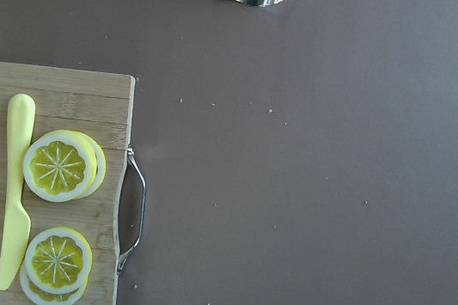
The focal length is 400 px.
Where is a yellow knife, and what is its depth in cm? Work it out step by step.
Position in the image: (21, 106)
Edge pixels: (11, 282), (23, 94)
Apparent size = √((23 − 11)² + (282 − 94)²) = 188 px
Physical size ≈ 16.6 cm
Distance = focal length × physical size / apparent size = 400 × 16.6 / 188 = 35.3 cm
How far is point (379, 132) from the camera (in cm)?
35.8
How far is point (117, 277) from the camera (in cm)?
36.1
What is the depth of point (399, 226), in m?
0.364
